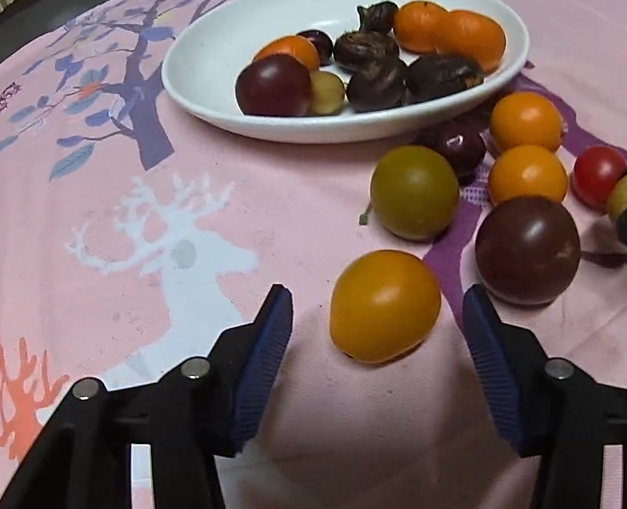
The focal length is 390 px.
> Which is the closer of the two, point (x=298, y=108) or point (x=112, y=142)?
point (x=298, y=108)
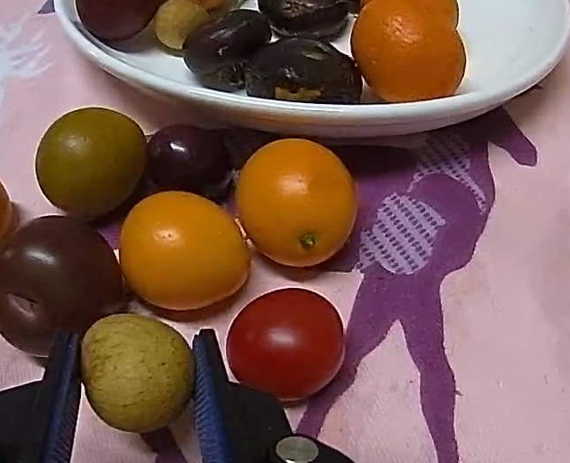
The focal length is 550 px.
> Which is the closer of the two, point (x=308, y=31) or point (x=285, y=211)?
point (x=285, y=211)
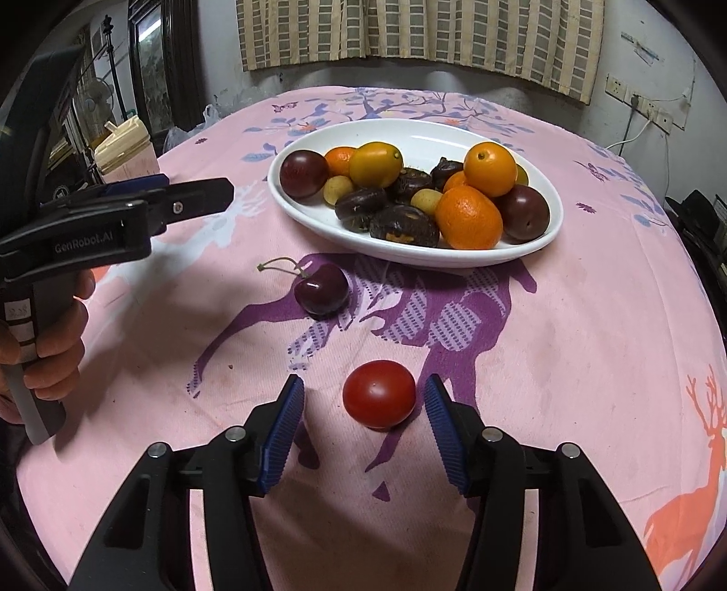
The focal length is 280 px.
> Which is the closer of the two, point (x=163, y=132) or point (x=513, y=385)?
point (x=513, y=385)
